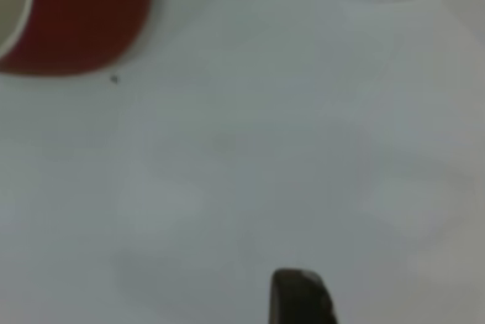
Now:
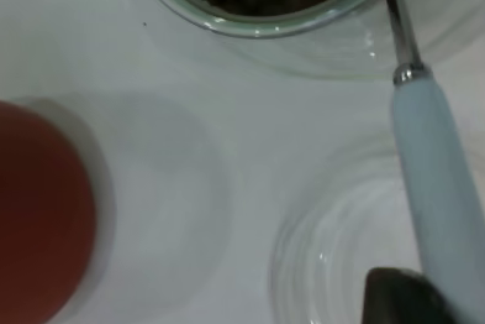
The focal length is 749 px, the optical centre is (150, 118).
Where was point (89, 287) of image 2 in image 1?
[158, 15]
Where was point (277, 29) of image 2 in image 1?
out of view
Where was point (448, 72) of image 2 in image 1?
out of view
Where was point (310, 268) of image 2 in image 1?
out of view
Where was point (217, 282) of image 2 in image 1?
out of view
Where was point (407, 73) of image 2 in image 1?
out of view
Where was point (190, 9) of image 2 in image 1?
out of view
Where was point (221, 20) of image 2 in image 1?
out of view
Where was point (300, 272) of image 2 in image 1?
out of view
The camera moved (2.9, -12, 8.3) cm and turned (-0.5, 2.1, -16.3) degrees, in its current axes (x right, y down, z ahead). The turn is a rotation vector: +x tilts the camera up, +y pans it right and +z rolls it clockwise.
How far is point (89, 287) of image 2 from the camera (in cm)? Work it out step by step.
In image 1: (158, 15)
Lens distortion: small
Without the rotation = (158, 15) rotated by (0.5, -2.1, 16.3) degrees = (160, 11)
Disparity in y = 11 - 287 = -276 px
Pixels from centre = 11 - 118 = -107 px
Depth = (focal length × move down - pixels from centre × move ahead) / disparity = (749 × (-12) - (-107) × 8.3) / (-276) = (-8988 - (-888.1)) / (-276) = -8099.9 / (-276) = 29.3 cm
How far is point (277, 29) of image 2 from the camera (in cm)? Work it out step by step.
In image 1: out of view, so can't triangulate
Depth ≈ 16.8 cm
